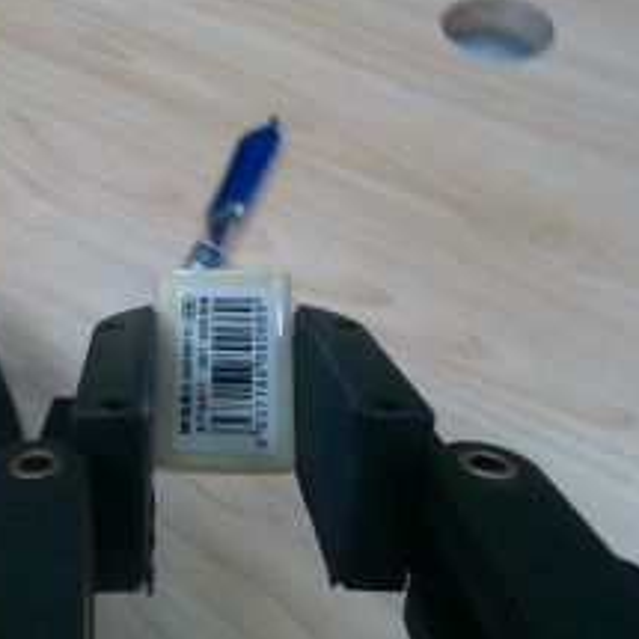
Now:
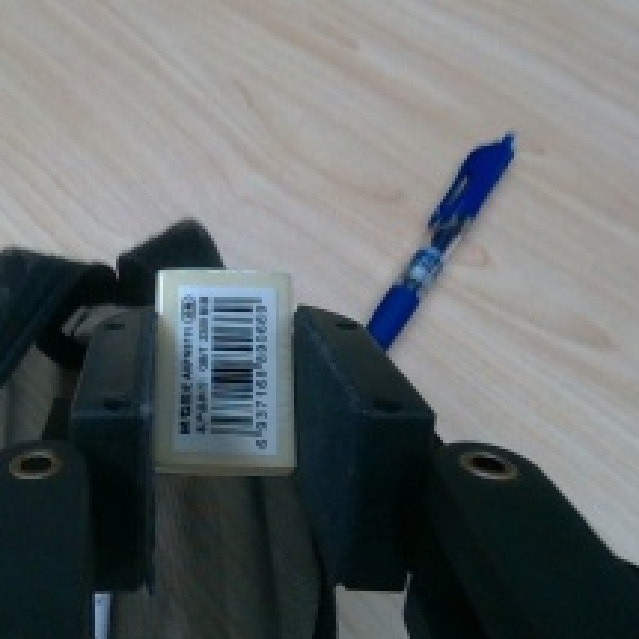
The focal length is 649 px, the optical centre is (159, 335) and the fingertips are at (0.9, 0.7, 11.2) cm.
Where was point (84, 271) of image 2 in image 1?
out of view
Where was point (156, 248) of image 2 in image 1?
out of view
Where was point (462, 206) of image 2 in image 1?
[231, 194]
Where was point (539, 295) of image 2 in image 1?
[318, 266]
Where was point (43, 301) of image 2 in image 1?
out of view
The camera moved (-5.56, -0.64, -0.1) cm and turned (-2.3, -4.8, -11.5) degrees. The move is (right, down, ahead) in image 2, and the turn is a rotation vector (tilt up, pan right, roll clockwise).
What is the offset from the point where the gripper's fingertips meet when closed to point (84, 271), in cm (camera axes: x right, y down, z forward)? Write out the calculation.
Same point in image 1: out of view, so can't triangulate
Estimated depth ≈ 18.6 cm
Right of the camera = (x - centre x) × depth / focal length = (84 - 159) × 18.6 / 649 = -2.1 cm
Down from the camera = (y - centre y) × depth / focal length = (271 - 335) × 18.6 / 649 = -1.8 cm
Offset = (right, down, depth) - fingertips = (-2.1, -1.8, 18.6) - (0.9, 0.7, 11.2) = (-3.0, -2.5, 7.4) cm
Would closing now pinch that exact spot? no
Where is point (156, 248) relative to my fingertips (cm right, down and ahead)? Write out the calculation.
Same point in image 1: out of view, so can't triangulate
Estimated depth ≈ 18.5 cm
Right of the camera = (x - centre x) × depth / focal length = (156 - 159) × 18.5 / 649 = -0.1 cm
Down from the camera = (y - centre y) × depth / focal length = (248 - 335) × 18.5 / 649 = -2.5 cm
Offset = (right, down, depth) - fingertips = (-0.1, -2.5, 18.5) - (0.9, 0.7, 11.2) = (-1.0, -3.2, 7.3) cm
Would closing now pinch that exact spot? no
